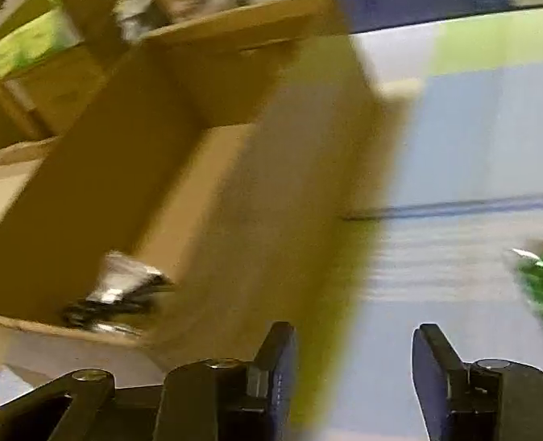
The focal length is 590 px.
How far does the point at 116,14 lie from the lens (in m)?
1.38

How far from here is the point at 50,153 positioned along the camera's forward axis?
47.4 centimetres

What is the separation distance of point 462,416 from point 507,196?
1.155 ft

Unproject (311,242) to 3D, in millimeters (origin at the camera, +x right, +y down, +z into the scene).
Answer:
(27, 15, 409)

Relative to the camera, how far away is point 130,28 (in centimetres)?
129.7

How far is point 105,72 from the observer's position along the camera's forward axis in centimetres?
132.9

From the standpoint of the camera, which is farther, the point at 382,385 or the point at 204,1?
the point at 204,1

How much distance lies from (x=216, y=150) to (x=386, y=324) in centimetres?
29.4

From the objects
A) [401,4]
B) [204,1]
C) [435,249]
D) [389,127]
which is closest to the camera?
[435,249]

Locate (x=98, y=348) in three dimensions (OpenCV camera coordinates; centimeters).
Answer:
(-9.0, 6.6, 29.9)

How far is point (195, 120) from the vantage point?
0.63 m

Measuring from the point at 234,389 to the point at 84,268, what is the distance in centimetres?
43.0

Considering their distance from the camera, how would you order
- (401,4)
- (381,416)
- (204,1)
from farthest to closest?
(204,1), (401,4), (381,416)

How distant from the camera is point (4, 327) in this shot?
347 mm

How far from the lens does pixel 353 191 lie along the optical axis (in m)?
0.47

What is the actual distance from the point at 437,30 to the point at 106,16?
38.74 inches

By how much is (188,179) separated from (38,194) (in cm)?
17.2

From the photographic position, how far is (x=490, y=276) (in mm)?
372

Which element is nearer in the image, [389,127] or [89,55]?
[389,127]

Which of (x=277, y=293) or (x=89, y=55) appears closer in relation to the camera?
(x=277, y=293)

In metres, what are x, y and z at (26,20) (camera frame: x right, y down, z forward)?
(-0.653, -0.507, 1.422)

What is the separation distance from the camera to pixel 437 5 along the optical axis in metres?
0.59

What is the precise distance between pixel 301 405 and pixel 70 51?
44.61 inches
